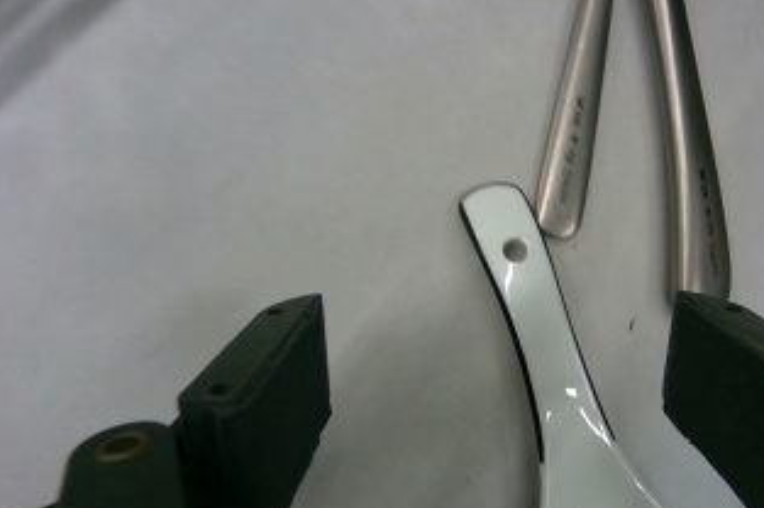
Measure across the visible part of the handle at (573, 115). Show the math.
Real size: about 1.2 cm
Edges: (555, 112), (596, 119)
Apparent size = sqrt((596 - 555)^2 + (119 - 112)^2) = 42 px
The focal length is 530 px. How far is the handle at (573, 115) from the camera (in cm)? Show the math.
Distance from the camera = focal length * real size / apparent size = 530 * 1.2 / 42 = 15.1 cm
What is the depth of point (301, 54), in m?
0.136
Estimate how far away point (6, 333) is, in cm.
11.9
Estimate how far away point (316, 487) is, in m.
0.124
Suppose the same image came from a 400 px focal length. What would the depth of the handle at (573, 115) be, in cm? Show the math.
Distance from the camera = focal length * real size / apparent size = 400 * 1.2 / 42 = 11.4 cm
